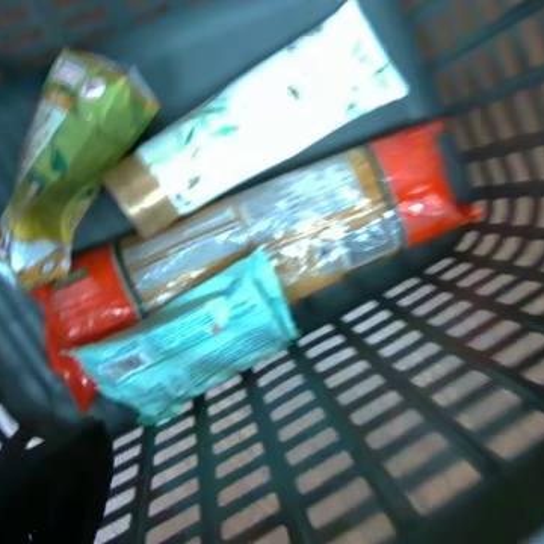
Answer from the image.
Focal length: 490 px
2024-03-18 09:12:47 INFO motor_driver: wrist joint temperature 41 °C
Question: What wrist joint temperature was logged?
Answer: 41 °C

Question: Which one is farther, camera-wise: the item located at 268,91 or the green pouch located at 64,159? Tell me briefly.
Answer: Farther: the item located at 268,91

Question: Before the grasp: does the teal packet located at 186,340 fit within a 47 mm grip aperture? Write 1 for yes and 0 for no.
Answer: 0

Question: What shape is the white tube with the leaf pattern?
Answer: It is long, with a round gold cap at one end and a flat, wider edge at the other.

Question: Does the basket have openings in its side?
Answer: Yes, many slots.

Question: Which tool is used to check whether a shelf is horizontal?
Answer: A spirit level

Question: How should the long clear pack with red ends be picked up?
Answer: Grip it gently around the middle so the wrapper doesn't tear and the contents don't break.

